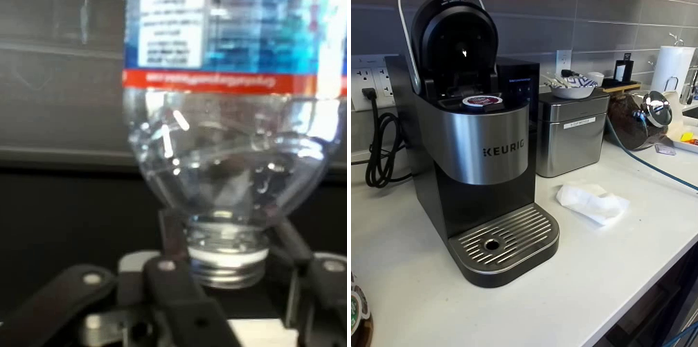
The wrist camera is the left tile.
What's the straight distance from the point at (x=6, y=176) over to the point at (x=62, y=279) in centimeters? Digits only.
36.4
Is it the point at (x=45, y=66) or the point at (x=139, y=18) that's farther from the camera?
point at (x=45, y=66)
So which is further, the point at (x=284, y=202) or the point at (x=62, y=279)?
point at (x=284, y=202)
Relative to the point at (x=175, y=328), how far back does the point at (x=6, y=176) sit in centimeters? Digits only.
36.2
What is the distance between the camera and the point at (x=200, y=163) in centimeters? Digits only.
14.0
